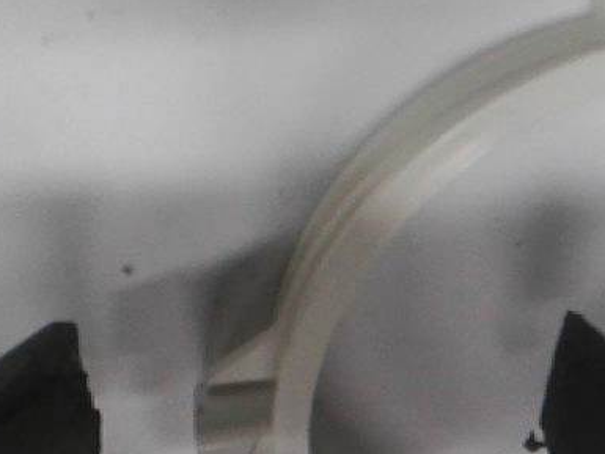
the spot at pixel (465,264) camera distance (metres): 0.131
depth reading for the spot at pixel (40,162) (metres): 0.119
more distant: the spot at pixel (511,418) or the spot at pixel (362,90): spot at pixel (511,418)
the spot at pixel (230,142) camera range (metres): 0.120
the spot at pixel (66,172) observed depth (metres): 0.120
